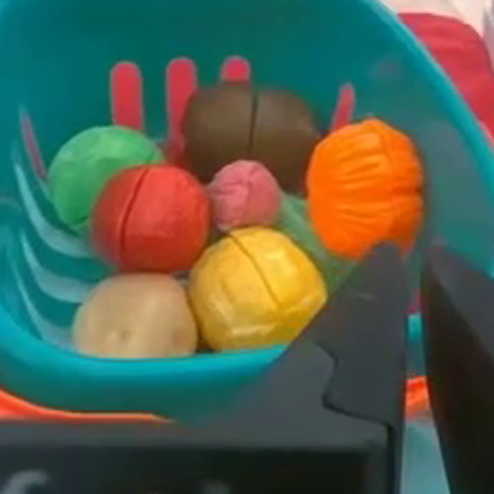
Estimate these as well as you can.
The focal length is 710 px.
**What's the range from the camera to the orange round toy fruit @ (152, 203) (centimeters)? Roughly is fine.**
around 26cm

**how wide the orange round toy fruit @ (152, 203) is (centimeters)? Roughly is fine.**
around 4cm

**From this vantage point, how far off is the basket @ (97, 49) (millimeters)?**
around 329mm

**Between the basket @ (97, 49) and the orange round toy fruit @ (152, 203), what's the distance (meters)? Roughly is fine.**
around 0.11m

